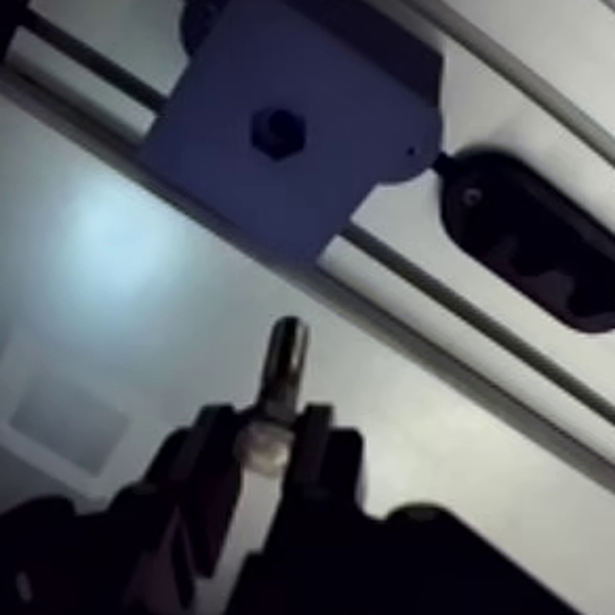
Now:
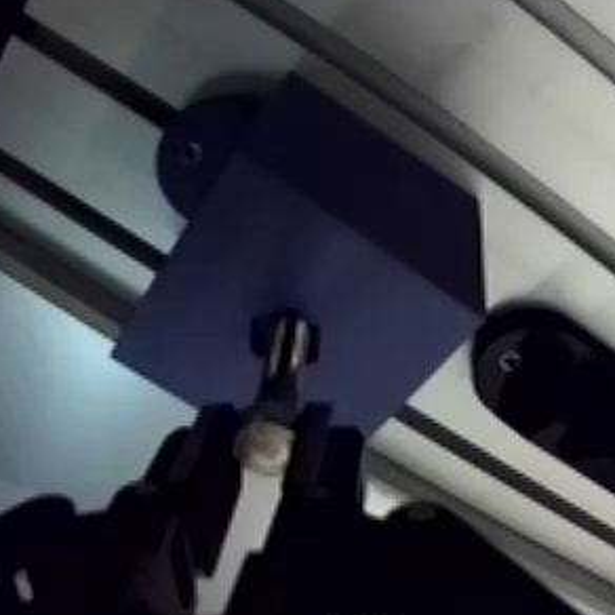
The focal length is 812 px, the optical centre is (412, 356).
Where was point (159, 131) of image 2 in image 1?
[183, 2]
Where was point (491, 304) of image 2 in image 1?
[453, 146]
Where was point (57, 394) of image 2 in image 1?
[82, 239]
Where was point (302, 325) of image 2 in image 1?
[293, 120]
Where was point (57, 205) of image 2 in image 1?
[95, 69]
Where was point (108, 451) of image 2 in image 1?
[122, 295]
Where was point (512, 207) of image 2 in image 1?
[473, 64]
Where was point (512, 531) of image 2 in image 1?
[483, 380]
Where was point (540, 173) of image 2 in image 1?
[494, 34]
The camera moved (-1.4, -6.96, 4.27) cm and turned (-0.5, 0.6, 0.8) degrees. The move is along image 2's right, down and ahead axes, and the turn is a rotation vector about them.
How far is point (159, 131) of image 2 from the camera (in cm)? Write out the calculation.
Same point in image 1: (183, 2)
Lens distortion: too large to triangulate
Estimated depth ≈ 24.9 cm
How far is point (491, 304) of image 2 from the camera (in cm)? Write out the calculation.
Same point in image 1: (453, 146)
Lens distortion: small
With the camera's turn undone = (453, 146) rotated by (0.5, -0.6, -0.8) degrees = (442, 138)
Parallax in y = 138 - 304 = -166 px
Pixels from centre = 138 - 356 = -218 px
Depth = (focal length · move down - pixels from centre · move ahead) / parallax = (812 · (-6.96) - (-218) · 4.27) / (-166) = (-5651.52 - (-930.86)) / (-166) = -4720.66 / (-166) = 28.4 cm
